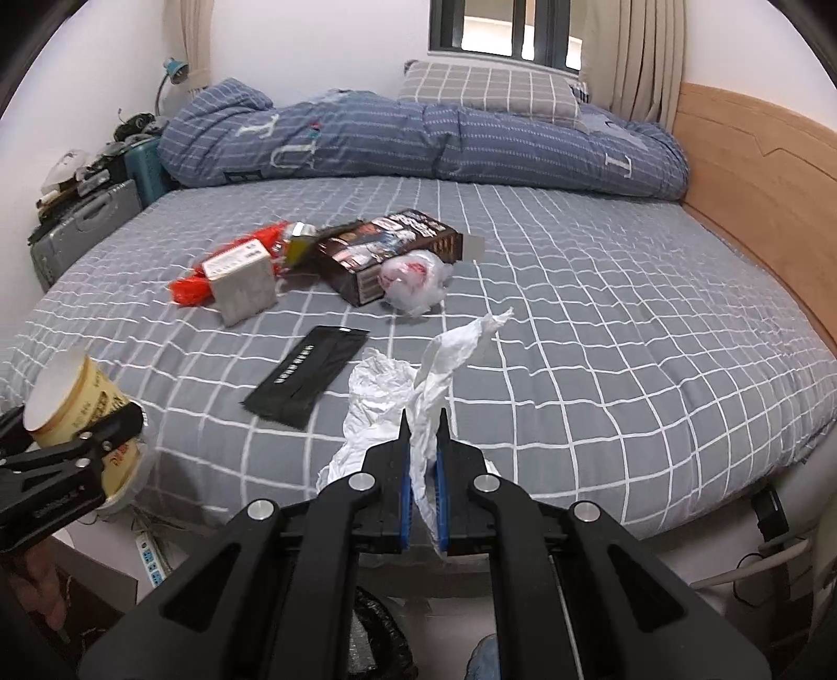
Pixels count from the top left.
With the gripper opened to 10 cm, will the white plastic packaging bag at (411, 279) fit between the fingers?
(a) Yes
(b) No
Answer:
(a) Yes
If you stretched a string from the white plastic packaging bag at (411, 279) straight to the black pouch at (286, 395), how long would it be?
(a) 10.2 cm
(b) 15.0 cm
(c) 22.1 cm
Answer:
(b) 15.0 cm
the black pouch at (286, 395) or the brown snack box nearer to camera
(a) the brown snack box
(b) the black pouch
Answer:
(b) the black pouch
